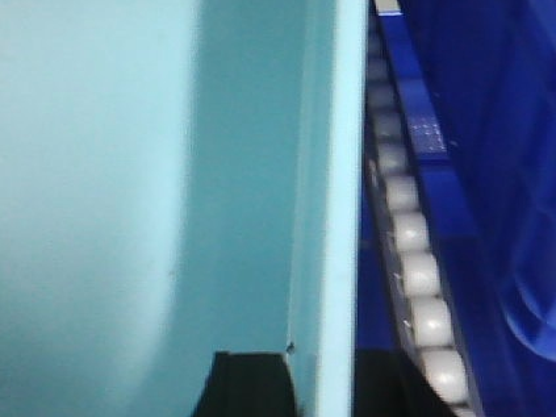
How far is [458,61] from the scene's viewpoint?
0.489m

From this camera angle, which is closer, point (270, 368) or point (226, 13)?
point (270, 368)

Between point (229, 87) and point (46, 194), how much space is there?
0.069 m

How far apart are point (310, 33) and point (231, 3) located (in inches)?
1.57

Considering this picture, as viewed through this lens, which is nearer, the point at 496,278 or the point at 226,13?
the point at 226,13

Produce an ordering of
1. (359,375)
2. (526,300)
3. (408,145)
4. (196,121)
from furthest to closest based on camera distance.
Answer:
(408,145)
(526,300)
(196,121)
(359,375)

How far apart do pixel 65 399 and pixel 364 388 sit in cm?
14.9

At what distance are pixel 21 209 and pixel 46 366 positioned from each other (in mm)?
52

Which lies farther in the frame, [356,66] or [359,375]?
[356,66]

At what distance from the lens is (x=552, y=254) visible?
340 millimetres

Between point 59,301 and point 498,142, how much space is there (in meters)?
0.292

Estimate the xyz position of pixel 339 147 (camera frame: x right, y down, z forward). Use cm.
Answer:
(1.2, -1.2, 12.6)

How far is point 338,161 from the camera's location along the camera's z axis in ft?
0.409

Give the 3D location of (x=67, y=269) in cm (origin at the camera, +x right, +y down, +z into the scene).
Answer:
(-6.9, 2.0, 21.8)

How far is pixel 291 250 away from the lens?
0.212m

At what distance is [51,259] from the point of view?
0.715 feet

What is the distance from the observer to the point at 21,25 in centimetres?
20.8

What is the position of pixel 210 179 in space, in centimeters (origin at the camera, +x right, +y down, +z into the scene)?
(-2.1, -0.9, 20.8)

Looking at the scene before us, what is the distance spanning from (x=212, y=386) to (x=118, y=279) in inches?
4.82

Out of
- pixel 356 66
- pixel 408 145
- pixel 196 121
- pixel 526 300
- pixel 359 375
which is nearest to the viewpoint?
pixel 359 375

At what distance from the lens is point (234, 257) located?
0.210 meters

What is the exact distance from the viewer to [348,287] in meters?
0.113

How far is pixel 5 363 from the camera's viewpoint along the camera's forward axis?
8.58 inches
